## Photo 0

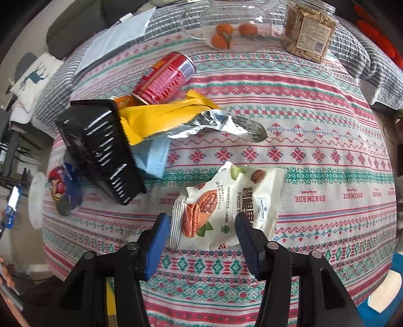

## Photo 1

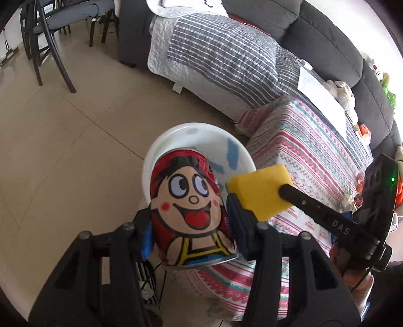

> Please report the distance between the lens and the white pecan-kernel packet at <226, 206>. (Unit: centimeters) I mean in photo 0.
12.5 cm
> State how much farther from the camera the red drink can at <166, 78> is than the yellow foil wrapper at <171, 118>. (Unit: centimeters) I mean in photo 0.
4.9 cm
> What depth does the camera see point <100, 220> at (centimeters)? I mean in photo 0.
18.0 cm
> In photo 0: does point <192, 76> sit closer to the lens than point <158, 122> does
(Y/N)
N
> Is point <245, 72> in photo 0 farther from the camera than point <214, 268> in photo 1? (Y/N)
N
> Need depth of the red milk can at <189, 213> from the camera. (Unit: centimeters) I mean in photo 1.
8.4 cm
